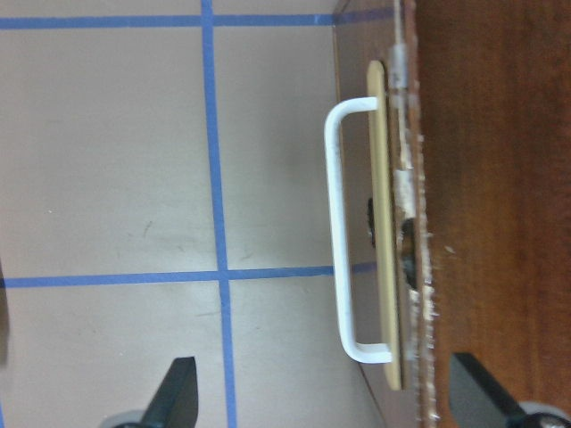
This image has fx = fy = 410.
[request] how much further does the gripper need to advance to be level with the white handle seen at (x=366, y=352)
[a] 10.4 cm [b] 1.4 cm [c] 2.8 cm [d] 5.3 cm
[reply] [a] 10.4 cm
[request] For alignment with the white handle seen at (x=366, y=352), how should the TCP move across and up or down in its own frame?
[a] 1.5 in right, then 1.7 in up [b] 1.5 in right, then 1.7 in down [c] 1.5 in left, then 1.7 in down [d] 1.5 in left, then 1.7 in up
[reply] [b] 1.5 in right, then 1.7 in down
